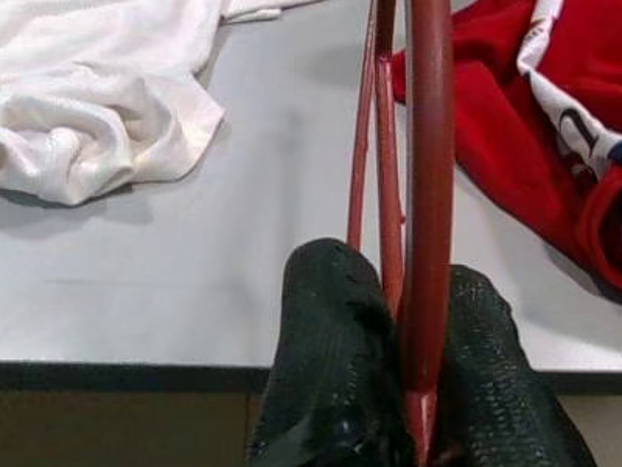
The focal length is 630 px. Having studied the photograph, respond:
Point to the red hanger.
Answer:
(426,95)

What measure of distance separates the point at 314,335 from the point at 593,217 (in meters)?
0.238

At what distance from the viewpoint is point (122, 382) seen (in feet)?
0.753

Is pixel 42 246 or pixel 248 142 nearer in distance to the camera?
pixel 42 246

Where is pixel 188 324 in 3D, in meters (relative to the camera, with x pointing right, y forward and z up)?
(-0.047, 0.247, -0.035)

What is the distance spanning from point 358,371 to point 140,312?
20.1 centimetres

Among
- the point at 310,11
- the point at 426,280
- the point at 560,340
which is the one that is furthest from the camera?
the point at 310,11

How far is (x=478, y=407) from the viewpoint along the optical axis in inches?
2.42

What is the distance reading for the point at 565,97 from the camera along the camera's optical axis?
324mm

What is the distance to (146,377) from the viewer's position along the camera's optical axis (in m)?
0.230

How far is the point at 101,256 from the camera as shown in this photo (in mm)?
271

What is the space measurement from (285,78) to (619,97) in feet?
0.685

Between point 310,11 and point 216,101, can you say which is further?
point 310,11

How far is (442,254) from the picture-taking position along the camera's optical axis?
0.062 m

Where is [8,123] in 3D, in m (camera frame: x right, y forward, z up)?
(-0.145, 0.310, 0.053)

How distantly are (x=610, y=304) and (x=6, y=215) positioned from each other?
0.269 metres

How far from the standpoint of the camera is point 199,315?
251 mm

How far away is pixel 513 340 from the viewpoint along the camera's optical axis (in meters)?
0.071
